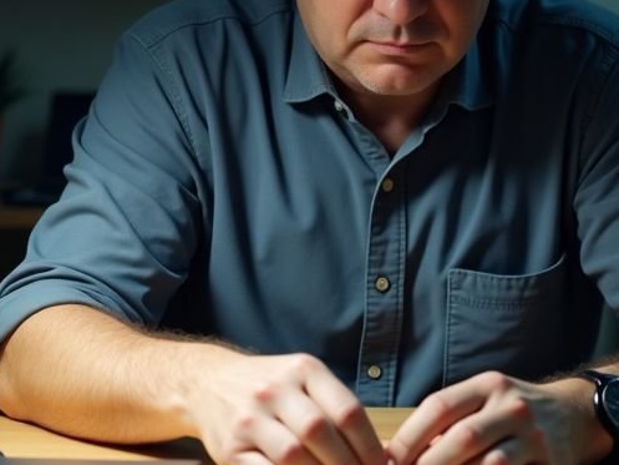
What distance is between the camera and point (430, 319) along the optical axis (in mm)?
1407

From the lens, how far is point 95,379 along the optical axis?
1063 millimetres

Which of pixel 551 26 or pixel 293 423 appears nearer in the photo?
pixel 293 423

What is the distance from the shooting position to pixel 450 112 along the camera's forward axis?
143 cm

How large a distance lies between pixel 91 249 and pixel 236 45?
34 cm

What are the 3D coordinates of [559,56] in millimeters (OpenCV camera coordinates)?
(294, -206, 1448)

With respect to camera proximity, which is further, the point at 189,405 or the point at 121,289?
the point at 121,289

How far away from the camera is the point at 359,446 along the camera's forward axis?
87 centimetres

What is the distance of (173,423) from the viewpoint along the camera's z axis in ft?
3.29

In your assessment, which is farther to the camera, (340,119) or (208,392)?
(340,119)

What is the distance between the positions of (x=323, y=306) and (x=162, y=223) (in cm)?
21

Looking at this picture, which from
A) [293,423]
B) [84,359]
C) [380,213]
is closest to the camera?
[293,423]

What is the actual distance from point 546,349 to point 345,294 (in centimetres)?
24

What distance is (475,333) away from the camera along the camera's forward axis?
1399 mm

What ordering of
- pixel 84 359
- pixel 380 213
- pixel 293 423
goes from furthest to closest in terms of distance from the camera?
pixel 380 213 > pixel 84 359 > pixel 293 423

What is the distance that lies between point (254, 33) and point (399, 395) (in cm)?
46

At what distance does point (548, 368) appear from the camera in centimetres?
144

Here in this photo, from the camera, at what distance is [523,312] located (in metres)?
1.41

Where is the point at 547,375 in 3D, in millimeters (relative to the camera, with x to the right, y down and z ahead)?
(275, 165, 1444)

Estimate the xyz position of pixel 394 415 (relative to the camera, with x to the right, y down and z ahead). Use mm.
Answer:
(76, 162, 1125)

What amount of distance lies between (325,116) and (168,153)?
18 cm

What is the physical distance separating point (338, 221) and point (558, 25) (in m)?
0.36

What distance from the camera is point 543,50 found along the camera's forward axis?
1.46 metres
